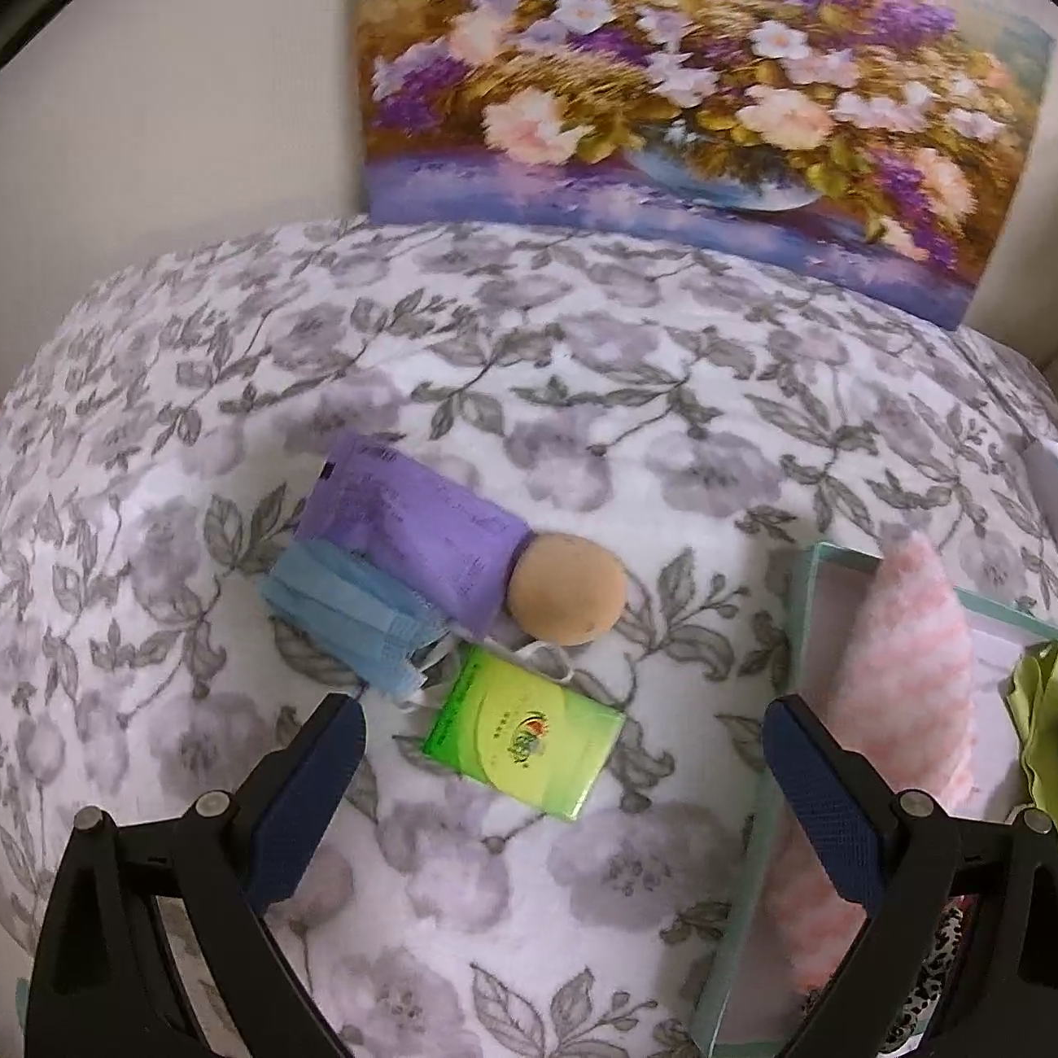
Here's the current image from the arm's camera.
- Looking from the camera, on which side of the tan puff would you fail to find the purple pack at [408, 530], left or right?
= right
- To slide the blue mask toward the tan puff, which way do I push it, right or left, from the camera's view?
= right
- If a cursor moved straight across the picture from left to right, would it pass the blue mask before the green tissue pack at [522, 729]?
= yes
- Calling sorted(objects, key=lambda o: o.y) on pixel coordinates with y pointing down, which is last, the green tissue pack at [522, 729] or the purple pack at [408, 530]?
= the green tissue pack
